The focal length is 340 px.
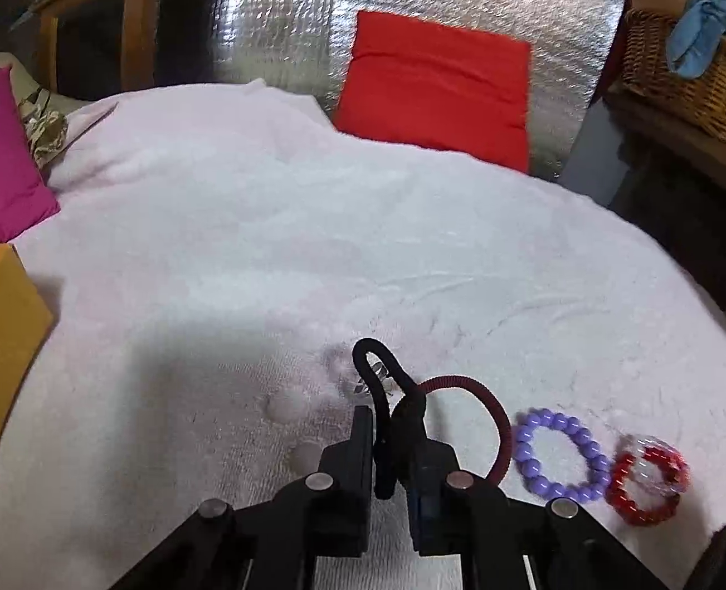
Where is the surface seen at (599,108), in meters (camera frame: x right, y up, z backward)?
(0.625, 0.531, -0.661)

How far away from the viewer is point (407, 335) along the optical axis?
0.612 feet

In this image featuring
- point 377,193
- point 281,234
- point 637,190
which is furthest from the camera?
point 637,190

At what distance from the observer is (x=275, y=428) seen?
0.459ft

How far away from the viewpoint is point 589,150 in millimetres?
746

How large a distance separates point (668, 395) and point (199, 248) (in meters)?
0.376

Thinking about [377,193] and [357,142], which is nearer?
[377,193]

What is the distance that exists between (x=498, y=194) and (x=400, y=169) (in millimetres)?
125

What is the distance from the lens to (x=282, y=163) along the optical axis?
1.248 ft

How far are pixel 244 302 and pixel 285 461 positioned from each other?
98 mm

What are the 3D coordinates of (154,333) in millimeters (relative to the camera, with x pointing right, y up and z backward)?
(-120, -19, -169)

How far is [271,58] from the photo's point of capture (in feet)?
2.286

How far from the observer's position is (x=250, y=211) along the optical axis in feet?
0.907

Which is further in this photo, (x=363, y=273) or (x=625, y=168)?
(x=625, y=168)

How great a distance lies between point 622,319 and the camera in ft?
0.772

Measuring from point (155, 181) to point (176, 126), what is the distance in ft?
0.357

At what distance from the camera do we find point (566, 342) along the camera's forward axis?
19.9cm

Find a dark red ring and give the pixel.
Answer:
(496, 419)
